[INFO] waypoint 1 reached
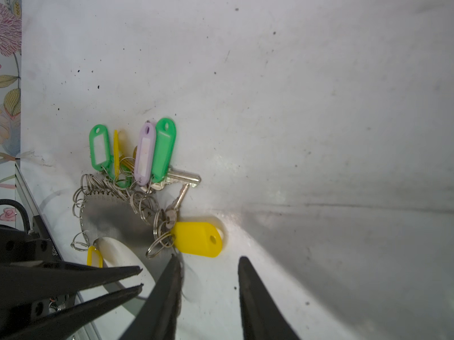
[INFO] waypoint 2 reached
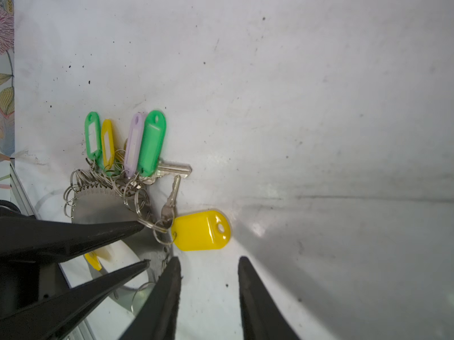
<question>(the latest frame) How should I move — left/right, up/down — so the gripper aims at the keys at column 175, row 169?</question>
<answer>21 mm left; 22 mm up</answer>
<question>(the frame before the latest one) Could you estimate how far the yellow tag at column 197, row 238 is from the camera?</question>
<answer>130 mm</answer>
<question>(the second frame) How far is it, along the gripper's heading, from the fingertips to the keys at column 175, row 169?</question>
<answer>56 mm</answer>
